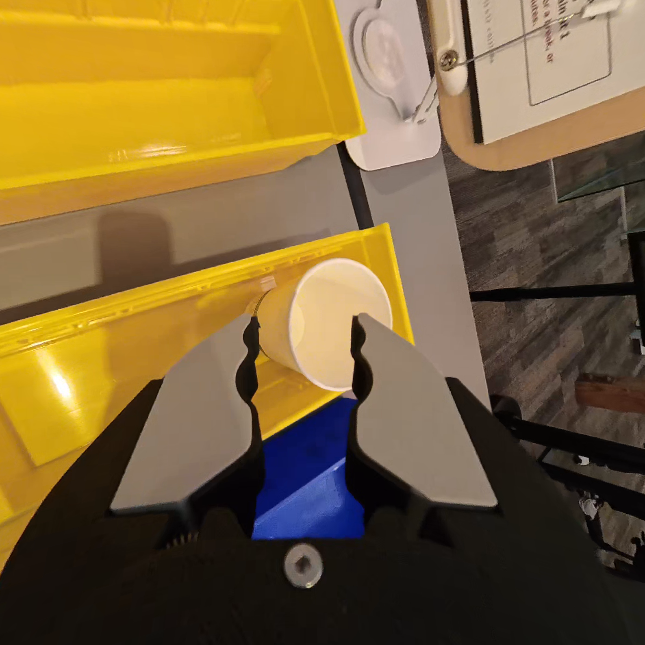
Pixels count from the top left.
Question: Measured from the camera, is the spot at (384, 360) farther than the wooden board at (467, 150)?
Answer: nope

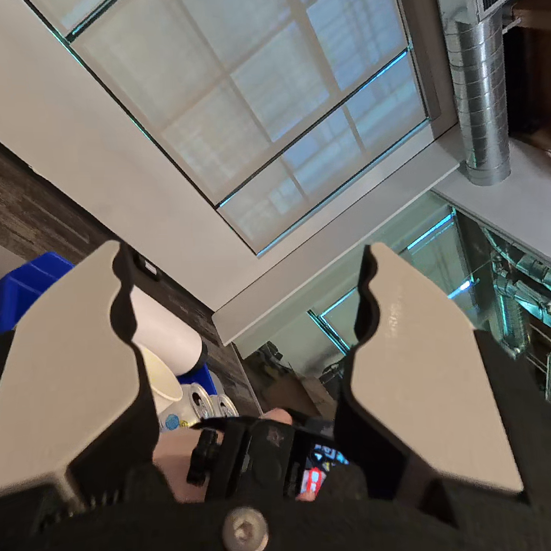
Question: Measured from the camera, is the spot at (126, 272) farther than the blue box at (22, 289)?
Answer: nope

